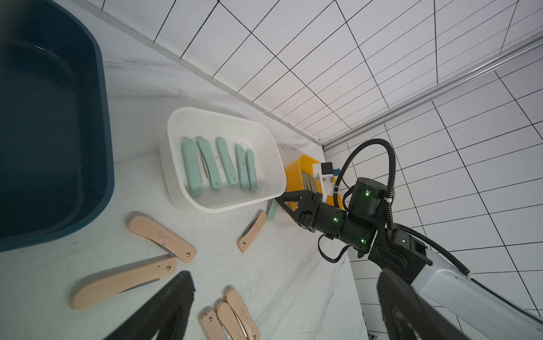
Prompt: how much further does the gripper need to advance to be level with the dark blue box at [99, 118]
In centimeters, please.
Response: 15.4

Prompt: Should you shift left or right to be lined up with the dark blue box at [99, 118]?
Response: left

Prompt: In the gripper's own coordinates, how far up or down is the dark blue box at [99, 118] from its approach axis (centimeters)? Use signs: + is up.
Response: 4.1

